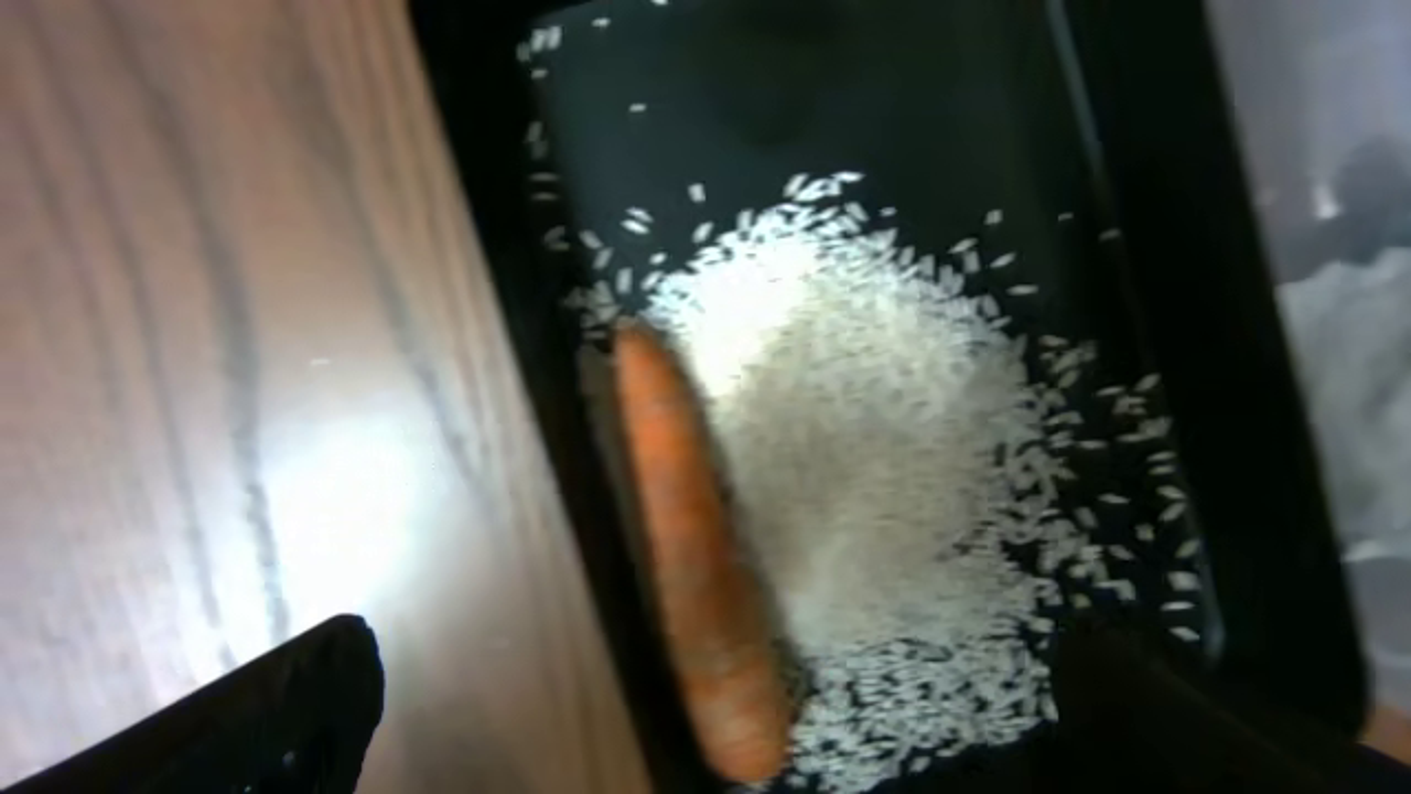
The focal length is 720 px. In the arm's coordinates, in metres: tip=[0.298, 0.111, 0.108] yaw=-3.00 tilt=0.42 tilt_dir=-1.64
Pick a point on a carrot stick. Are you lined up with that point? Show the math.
Carrot stick: at (702, 596)
Where the gripper would land: (675, 511)
Offset right in the picture ≈ 0.007 m
Offset up in the picture ≈ -0.022 m
Picture right, in the arm's axes = (cos(yaw), sin(yaw)) = (cos(-3.00), sin(-3.00)) = (-0.990, -0.141)
Picture up, in the arm's axes = (-sin(yaw), cos(yaw)) = (0.141, -0.990)
Move = offset right × picture right + offset up × picture up = 0.007 × (-0.990, -0.141) + (-0.022) × (0.141, -0.990) = (-0.010, 0.021) m
New position = tip + move = (0.298, 0.111) + (-0.010, 0.021) = (0.288, 0.132) m
Length of the move = √((-0.010)² + 0.021²) = 0.023 m
Lined up (within 0.02 m)? 0.023 ≥ 0.02, so no
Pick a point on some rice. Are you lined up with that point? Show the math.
Rice: at (882, 486)
Where the gripper would land: (675, 511)
Offset right in the picture ≈ 0.062 m
Offset up in the picture ≈ 0.003 m
Picture right, in the arm's axes = (cos(yaw), sin(yaw)) = (cos(-3.00), sin(-3.00)) = (-0.990, -0.141)
Picture up, in the arm's axes = (-sin(yaw), cos(yaw)) = (0.141, -0.990)
Move = offset right × picture right + offset up × picture up = 0.062 × (-0.990, -0.141) + 0.003 × (0.141, -0.990) = (-0.061, -0.012) m
New position = tip + move = (0.298, 0.111) + (-0.061, -0.012) = (0.237, 0.099) m
Length of the move = √((-0.061)² + (-0.012)²) = 0.062 m
Lined up (within 0.02 m)? 0.062 ≥ 0.02, so no
